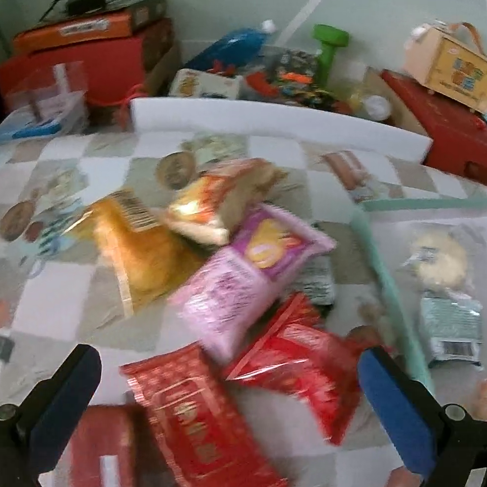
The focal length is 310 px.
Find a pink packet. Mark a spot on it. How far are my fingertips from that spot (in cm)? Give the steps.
Where the fingertips would meet: at (227, 340), depth ≈ 13.1 cm
Pink packet: at (241, 280), depth ≈ 18.6 cm
Ahead = object depth − fingertip depth = 18.6 − 13.1 = 5.5 cm
Right of the fingertips ≈ 0.9 cm
Down from the fingertips ≈ -2.3 cm
Straight-line distance = √(ahead² + right² + down²) = √(5.5² + 0.9² + (-2.3)²) = 6.0 cm
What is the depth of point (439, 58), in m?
0.382
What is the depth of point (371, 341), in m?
0.211
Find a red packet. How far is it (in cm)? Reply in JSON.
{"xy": [208, 447], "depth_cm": 15.7}
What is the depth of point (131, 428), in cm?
14.9
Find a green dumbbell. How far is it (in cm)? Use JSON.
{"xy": [329, 36], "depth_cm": 43.4}
